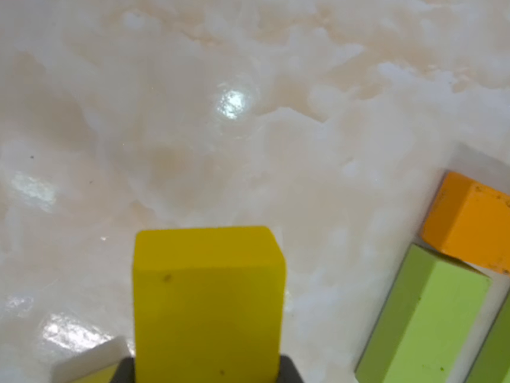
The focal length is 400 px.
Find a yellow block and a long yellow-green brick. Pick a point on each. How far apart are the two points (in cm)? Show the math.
Yellow block: pixel (207, 274), depth ≈ 7.4 cm
Long yellow-green brick: pixel (432, 306), depth ≈ 15.4 cm
Difference across the image ≈ 9.4 cm
Depth difference = 15.4 - 7.4 = 8.0 cm
Distance = sqrt(difference across the image^2 + depth difference^2) = sqrt(9.4^2 + 8.0^2) = 12.3 cm
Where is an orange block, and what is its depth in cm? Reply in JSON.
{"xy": [483, 227], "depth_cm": 15.2}
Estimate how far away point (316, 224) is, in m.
0.154
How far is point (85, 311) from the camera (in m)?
0.142
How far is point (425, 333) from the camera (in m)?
0.156
